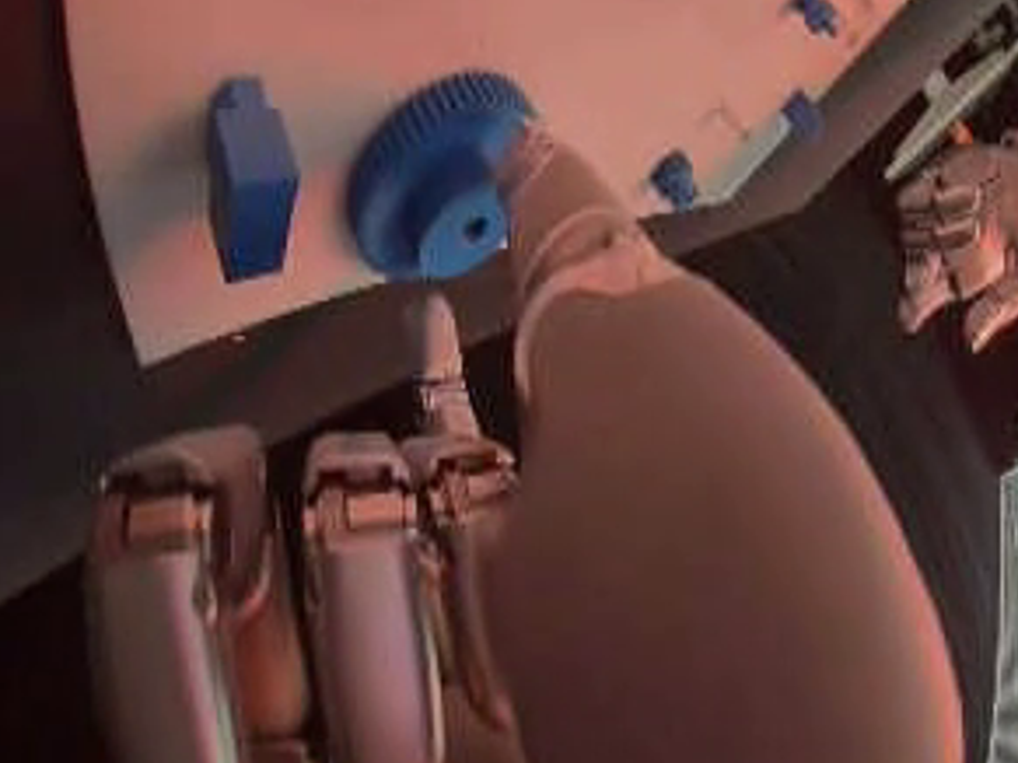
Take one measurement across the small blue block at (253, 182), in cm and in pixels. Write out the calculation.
Real span ≈ 3.4 cm
Opposite edges: (245, 77), (261, 279)
Apparent span = √((261 - 245)² + (279 - 77)²) = 203 px
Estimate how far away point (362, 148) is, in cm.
11.3
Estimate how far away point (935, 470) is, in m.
1.439
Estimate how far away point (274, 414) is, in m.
0.202
